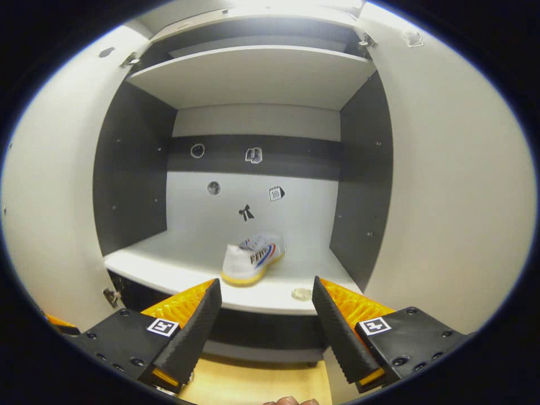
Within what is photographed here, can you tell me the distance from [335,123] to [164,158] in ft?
1.651

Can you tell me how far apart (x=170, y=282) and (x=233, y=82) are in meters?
0.466

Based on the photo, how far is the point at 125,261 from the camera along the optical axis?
0.237 meters

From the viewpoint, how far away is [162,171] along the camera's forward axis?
444 millimetres

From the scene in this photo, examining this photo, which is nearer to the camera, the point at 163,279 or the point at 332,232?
the point at 163,279

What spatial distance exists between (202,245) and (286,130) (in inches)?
15.75

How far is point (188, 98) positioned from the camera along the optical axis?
1.230ft

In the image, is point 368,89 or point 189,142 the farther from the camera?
point 189,142

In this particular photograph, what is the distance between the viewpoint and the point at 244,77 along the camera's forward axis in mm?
293

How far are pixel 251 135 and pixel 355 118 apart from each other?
27.0 cm

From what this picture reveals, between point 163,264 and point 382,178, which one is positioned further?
point 163,264

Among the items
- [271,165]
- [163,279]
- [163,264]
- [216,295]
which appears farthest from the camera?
[271,165]

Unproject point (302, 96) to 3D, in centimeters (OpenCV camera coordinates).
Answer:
(8.4, -30.3, 37.0)

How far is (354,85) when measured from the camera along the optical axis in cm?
27.0

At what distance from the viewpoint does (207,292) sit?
11.1 cm

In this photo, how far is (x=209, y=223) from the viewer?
18.91 inches

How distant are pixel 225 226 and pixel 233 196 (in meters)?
0.099

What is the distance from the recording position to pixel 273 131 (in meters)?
0.444

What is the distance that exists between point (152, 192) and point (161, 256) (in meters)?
0.213

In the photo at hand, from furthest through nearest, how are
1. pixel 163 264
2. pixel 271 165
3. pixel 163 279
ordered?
1. pixel 271 165
2. pixel 163 264
3. pixel 163 279

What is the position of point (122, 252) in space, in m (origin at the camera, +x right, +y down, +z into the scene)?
(-0.315, 0.120, 0.270)

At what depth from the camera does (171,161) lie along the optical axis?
0.464 metres

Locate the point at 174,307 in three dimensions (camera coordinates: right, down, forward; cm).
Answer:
(-6.0, 7.5, 8.3)
